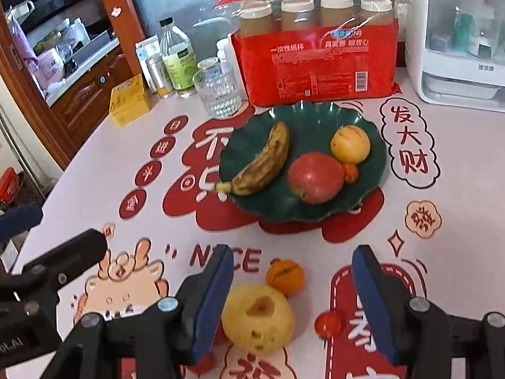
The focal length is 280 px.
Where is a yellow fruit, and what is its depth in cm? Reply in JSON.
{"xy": [350, 146], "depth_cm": 35.0}
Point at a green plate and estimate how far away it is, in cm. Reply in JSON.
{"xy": [312, 123], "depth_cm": 44.5}
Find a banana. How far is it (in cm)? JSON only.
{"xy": [267, 164], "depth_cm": 35.9}
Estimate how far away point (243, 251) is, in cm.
32.3
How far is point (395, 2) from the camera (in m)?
0.374
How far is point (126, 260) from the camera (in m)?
0.329
